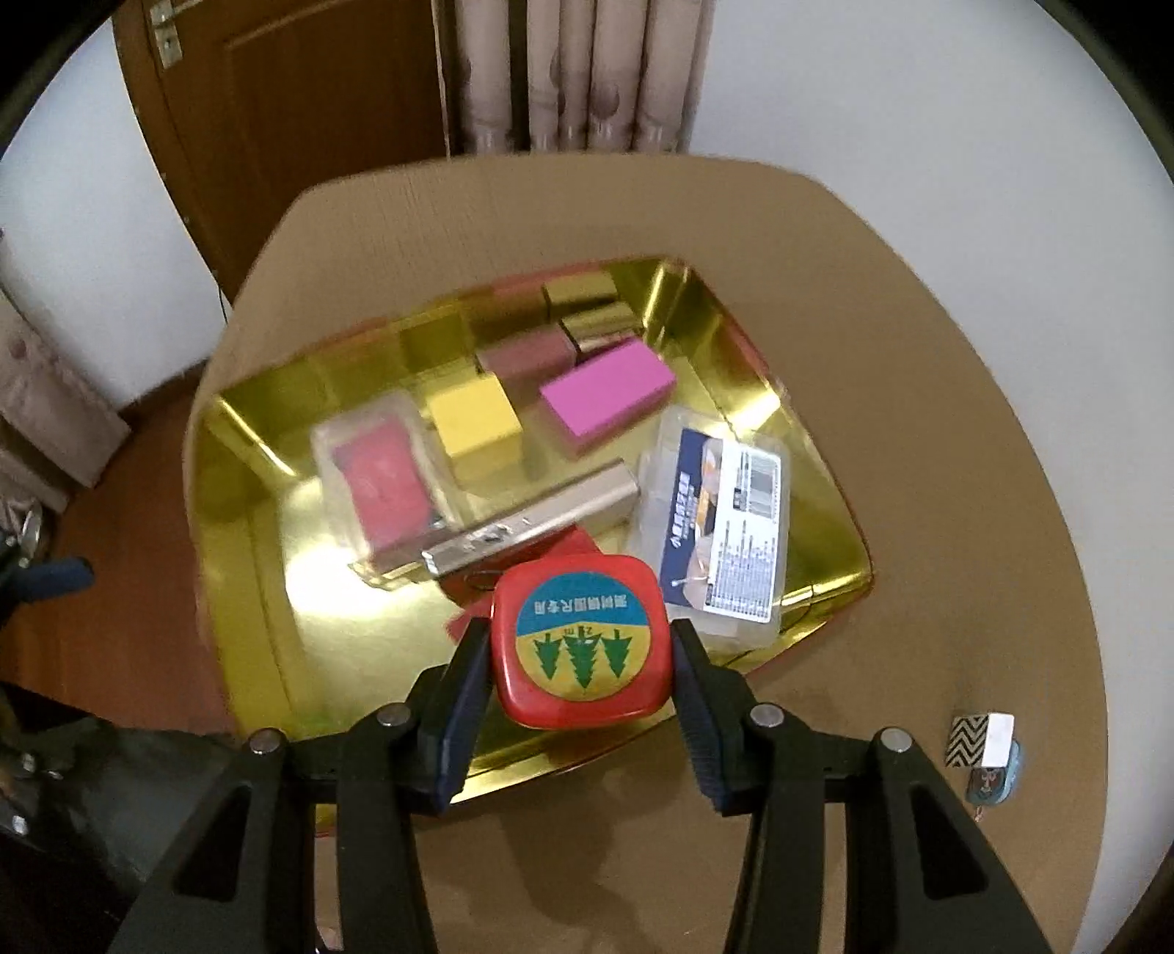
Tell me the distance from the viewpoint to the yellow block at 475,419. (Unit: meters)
0.186

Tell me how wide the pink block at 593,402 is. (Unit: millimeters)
37

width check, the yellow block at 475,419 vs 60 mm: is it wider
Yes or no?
no

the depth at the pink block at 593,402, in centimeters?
20.9

